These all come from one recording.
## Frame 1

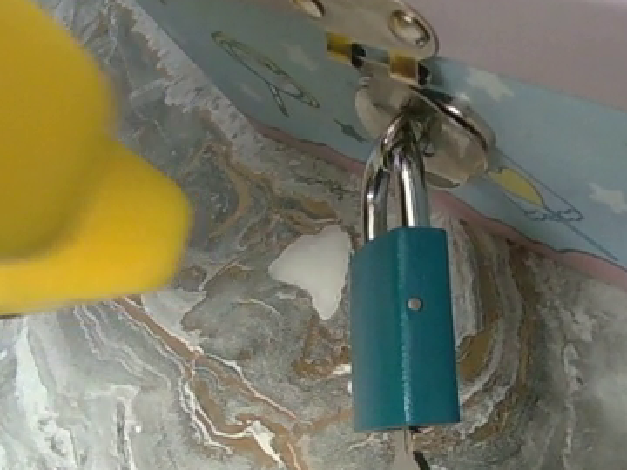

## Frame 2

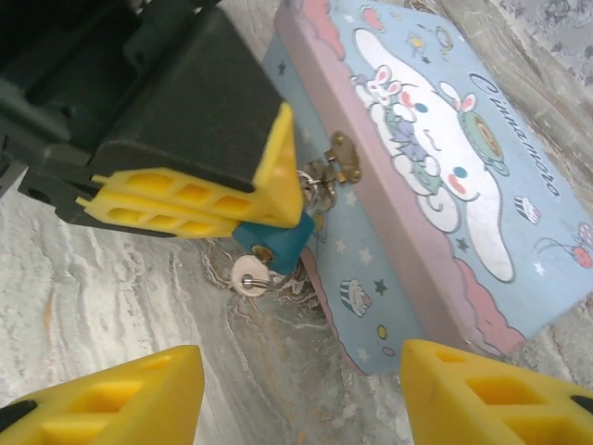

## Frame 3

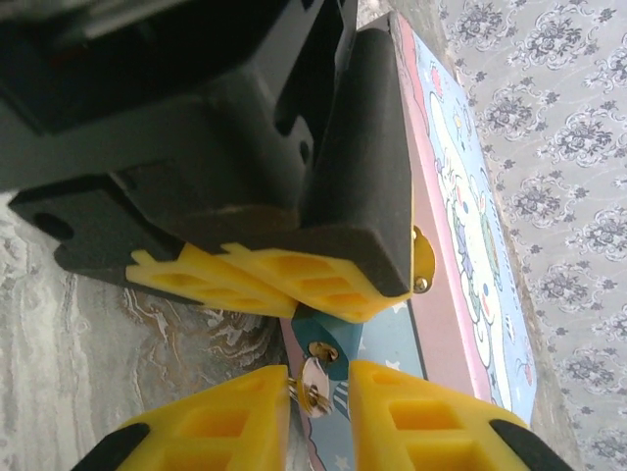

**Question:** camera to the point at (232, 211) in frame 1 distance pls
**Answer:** 6.6 inches

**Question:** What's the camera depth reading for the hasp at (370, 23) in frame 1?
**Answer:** 3.2 inches

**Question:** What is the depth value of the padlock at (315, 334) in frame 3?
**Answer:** 3.9 inches

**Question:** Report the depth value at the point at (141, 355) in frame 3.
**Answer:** 5.5 inches

